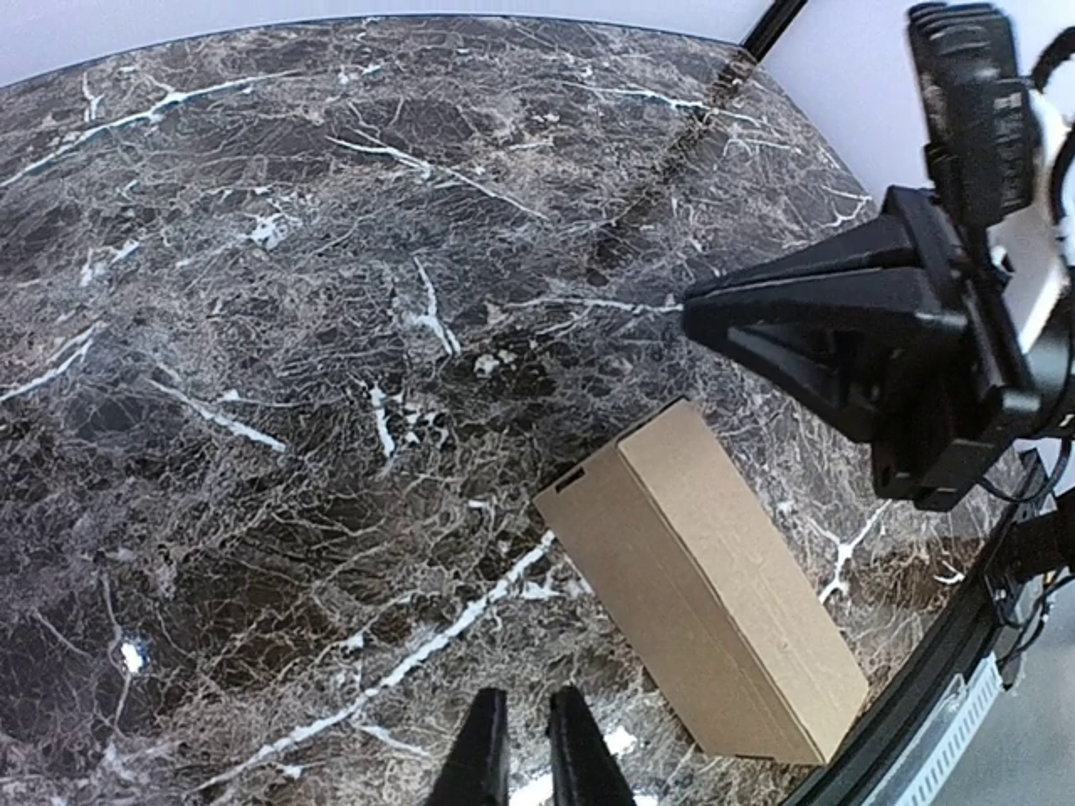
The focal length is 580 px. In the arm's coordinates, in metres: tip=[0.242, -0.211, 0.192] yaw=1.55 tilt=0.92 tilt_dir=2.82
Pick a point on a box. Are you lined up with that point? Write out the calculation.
Box: at (659, 519)
Going straight down, the gripper lands at: (397, 679)
Error right in the picture ≈ 0.090 m
Error up in the picture ≈ 0.064 m
Picture right, in the arm's axes = (cos(yaw), sin(yaw)) = (cos(1.55), sin(1.55)) = (0.021, 1.000)
Picture up, in the arm's axes = (-sin(yaw), cos(yaw)) = (-1.000, 0.021)
Move = error right × picture right + error up × picture up = 0.090 × (0.021, 1.000) + 0.064 × (-1.000, 0.021) = (-0.062, 0.091) m
New position = tip + move = (0.242, -0.211) + (-0.062, 0.091) = (0.180, -0.120) m
Length of the move = √((-0.062)² + 0.091²) = 0.110 m
Lined up (within 0.02 m)? 0.110 ≥ 0.02, so no
